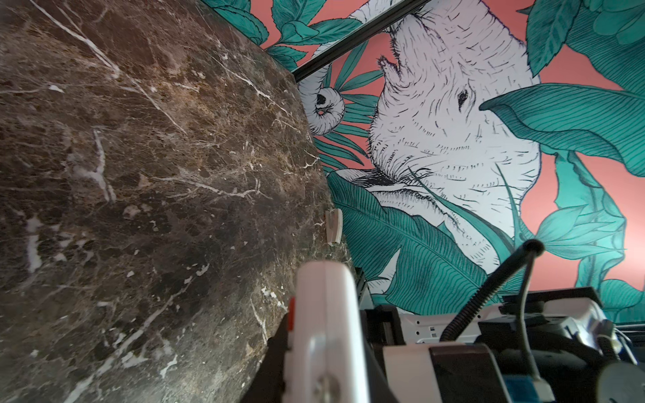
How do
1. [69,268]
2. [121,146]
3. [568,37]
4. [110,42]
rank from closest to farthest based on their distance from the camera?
[69,268] < [121,146] < [110,42] < [568,37]

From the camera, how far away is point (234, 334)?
302 mm

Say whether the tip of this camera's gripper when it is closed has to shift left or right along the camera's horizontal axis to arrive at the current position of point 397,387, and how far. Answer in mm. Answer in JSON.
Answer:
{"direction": "right", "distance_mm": 35}

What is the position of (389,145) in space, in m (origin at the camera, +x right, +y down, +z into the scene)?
(0.252, -0.158, 0.779)

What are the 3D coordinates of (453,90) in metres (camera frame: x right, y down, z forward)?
(0.422, -0.297, 0.692)

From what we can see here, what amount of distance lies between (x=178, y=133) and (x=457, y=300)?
88.6 centimetres

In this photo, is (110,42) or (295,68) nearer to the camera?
(110,42)

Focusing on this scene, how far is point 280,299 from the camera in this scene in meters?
0.401

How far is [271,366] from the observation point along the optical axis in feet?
0.218

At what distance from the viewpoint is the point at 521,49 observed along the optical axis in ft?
2.029

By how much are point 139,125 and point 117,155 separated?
0.161 ft

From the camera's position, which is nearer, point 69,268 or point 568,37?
point 69,268

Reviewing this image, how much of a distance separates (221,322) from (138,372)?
0.305 feet

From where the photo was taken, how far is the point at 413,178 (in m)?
0.758

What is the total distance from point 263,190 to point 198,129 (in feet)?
0.505

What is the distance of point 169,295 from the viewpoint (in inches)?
9.68

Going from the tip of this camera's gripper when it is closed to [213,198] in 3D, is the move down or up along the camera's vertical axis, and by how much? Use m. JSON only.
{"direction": "up", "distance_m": 0.045}

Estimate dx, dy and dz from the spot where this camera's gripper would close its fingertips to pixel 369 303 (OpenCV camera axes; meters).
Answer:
(0.192, 0.312, 0.712)

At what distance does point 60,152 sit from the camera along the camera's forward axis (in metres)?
0.201

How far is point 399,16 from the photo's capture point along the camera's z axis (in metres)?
0.720

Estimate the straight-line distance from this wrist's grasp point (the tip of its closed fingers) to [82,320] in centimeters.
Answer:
21.3

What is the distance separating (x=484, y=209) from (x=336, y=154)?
50.4 cm

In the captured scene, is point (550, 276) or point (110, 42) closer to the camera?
point (110, 42)

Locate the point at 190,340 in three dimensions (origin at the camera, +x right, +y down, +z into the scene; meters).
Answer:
(-0.139, 0.152, 0.252)

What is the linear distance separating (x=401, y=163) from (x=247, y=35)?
589 mm

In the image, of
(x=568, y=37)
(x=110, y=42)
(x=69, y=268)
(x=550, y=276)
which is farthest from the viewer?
(x=550, y=276)

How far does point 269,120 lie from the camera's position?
554mm
